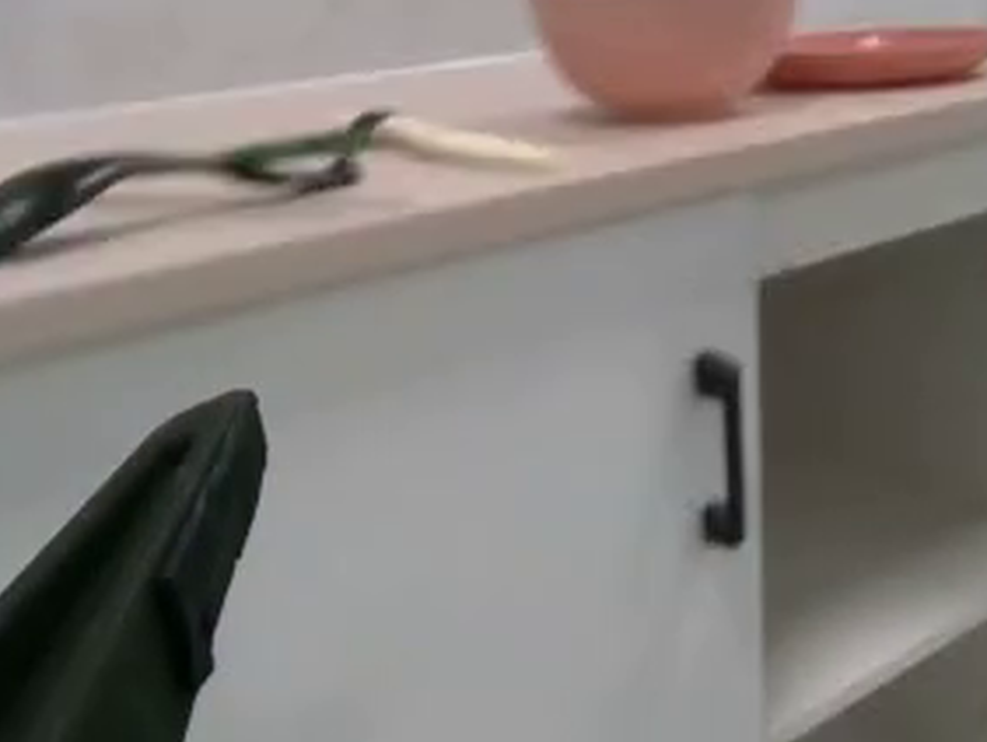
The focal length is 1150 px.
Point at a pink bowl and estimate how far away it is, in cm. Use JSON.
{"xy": [663, 40], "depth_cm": 57.6}
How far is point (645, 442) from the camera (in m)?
0.56
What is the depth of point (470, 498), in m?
0.50
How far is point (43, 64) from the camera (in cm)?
88.6
